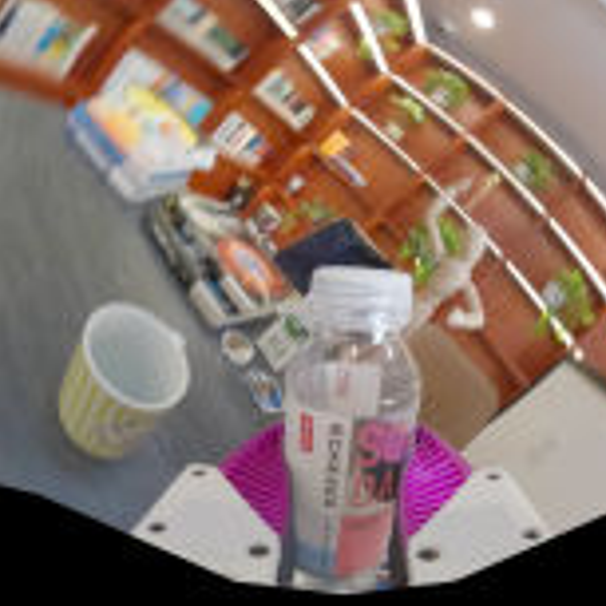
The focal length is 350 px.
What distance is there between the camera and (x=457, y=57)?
1.924 metres

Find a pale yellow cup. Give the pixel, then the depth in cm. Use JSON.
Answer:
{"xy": [120, 382], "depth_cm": 24.1}

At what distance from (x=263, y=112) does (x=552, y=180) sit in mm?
2113

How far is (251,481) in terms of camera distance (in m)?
0.096

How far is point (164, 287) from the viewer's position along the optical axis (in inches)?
16.57

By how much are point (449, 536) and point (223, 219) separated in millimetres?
584

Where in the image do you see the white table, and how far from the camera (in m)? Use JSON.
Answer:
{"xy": [536, 433], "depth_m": 0.831}

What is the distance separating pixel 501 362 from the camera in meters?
2.158

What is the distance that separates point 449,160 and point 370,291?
2.524 m

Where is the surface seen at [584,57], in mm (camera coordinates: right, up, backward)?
(1483, 1330, -994)

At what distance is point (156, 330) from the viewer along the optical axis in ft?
0.762

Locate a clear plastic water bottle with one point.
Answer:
(350, 425)

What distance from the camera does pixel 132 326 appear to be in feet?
0.745

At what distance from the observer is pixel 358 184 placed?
7.953ft

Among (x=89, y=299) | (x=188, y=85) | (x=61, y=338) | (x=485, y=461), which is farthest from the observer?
(x=188, y=85)

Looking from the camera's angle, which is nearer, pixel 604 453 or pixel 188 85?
pixel 604 453

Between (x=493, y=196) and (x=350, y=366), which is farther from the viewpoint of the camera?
(x=493, y=196)

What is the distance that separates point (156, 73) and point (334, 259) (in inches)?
52.71

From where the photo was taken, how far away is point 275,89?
72.81 inches

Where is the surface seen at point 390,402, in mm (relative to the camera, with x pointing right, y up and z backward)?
(25, -29, -95)
